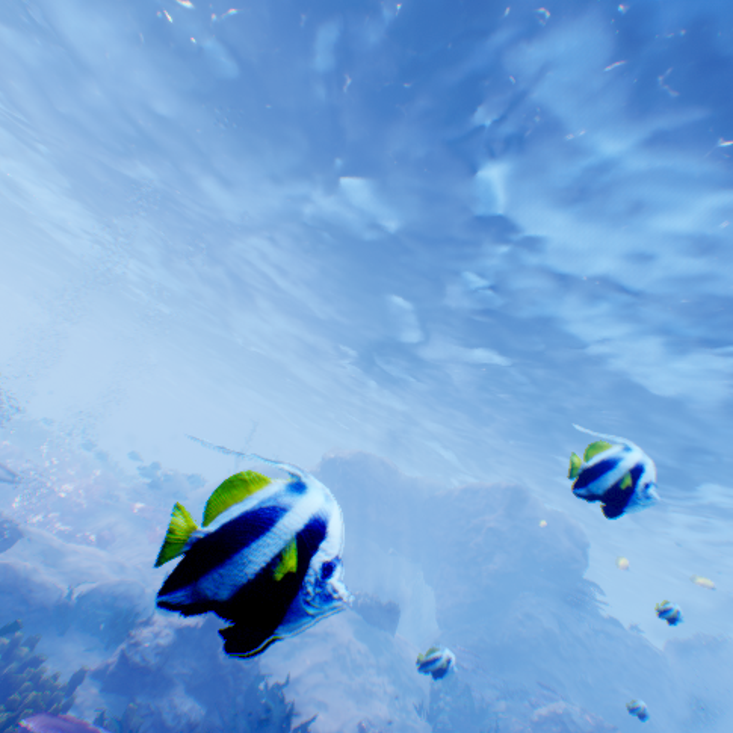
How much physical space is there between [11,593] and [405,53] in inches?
518

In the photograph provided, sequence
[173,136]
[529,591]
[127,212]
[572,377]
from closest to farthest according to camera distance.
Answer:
[173,136] < [572,377] < [529,591] < [127,212]

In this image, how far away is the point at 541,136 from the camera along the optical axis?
10.0 meters

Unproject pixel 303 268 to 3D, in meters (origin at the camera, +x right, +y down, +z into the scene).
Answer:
(-2.51, -3.98, 19.80)

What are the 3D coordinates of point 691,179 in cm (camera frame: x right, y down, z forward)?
(651, -374, 930)

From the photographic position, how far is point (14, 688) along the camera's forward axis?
22.0 feet

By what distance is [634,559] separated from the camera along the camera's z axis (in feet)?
123

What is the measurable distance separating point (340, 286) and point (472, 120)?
1005cm

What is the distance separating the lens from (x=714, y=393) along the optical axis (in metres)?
14.8

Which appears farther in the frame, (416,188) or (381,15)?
(416,188)

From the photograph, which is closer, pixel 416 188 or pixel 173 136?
pixel 416 188

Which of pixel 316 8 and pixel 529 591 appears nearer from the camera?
pixel 316 8

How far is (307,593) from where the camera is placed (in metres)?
1.09

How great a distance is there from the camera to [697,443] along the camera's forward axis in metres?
17.9

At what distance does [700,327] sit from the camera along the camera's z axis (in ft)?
41.4

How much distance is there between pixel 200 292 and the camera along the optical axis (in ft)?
90.7

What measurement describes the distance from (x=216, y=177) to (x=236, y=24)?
246 inches

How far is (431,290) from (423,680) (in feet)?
42.5

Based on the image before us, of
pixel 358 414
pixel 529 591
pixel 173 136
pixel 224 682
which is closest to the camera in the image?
pixel 224 682

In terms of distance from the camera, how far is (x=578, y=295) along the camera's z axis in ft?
45.1

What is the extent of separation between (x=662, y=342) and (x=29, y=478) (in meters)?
27.2

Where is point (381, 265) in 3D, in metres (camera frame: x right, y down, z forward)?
(0.58, -3.56, 17.03)

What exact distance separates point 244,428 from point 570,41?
63739mm
